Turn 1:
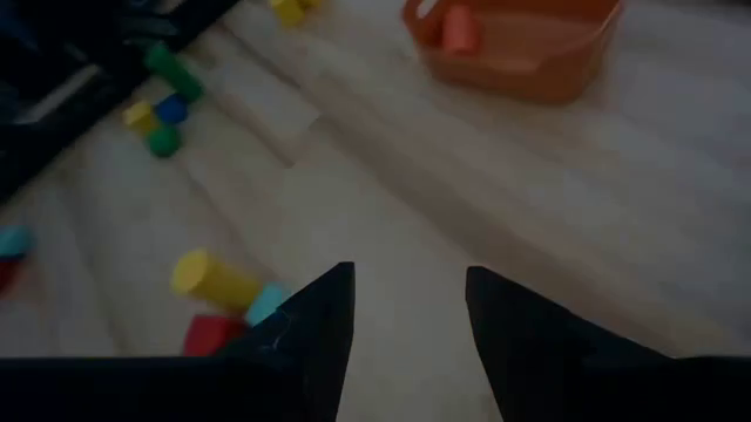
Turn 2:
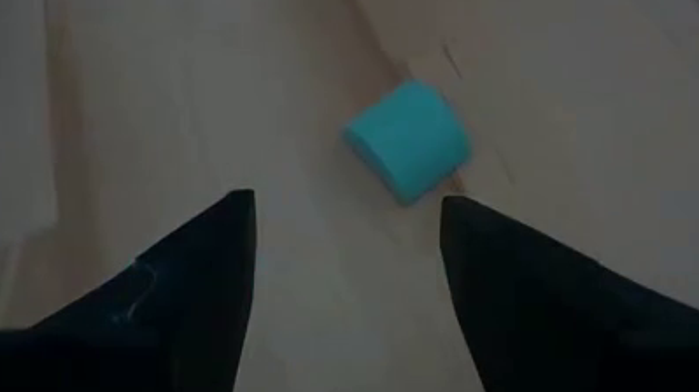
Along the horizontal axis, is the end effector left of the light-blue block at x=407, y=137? Yep.
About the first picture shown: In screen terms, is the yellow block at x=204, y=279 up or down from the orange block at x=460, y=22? down
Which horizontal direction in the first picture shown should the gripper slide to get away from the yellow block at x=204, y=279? right
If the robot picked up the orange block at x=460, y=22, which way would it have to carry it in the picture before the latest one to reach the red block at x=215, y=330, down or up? down
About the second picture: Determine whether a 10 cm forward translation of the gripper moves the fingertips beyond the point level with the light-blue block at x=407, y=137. Yep.
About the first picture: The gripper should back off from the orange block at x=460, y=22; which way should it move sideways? left
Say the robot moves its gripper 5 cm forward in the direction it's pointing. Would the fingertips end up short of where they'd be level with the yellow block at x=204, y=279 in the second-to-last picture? Yep.
